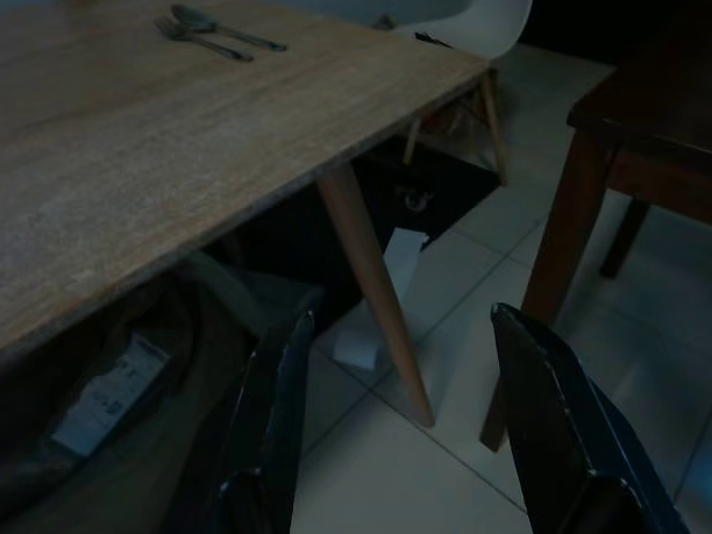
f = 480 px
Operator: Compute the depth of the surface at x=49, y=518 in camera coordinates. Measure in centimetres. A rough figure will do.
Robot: 53
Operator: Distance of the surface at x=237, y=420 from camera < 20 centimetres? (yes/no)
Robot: yes
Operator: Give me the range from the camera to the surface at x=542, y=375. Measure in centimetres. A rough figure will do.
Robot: 9
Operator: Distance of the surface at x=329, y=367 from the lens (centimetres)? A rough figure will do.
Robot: 103
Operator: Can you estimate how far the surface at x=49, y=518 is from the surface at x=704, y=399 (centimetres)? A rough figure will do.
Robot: 110
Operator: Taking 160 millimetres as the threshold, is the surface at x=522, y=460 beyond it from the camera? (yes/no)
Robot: no
